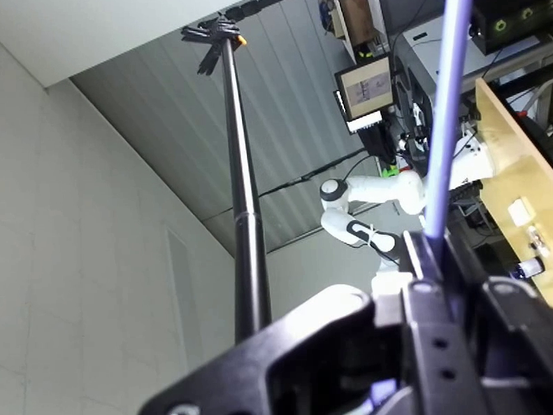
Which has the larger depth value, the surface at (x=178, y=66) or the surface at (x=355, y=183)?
The surface at (x=178, y=66) sits farther back.
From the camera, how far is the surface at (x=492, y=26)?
About 7.7 ft.
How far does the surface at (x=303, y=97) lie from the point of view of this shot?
Its depth is about 13.1 ft.
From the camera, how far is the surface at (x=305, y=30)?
Around 11.6 ft.
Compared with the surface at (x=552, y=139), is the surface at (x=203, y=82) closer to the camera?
no
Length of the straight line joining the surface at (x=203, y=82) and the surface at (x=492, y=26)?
That's roughly 6.6 ft.
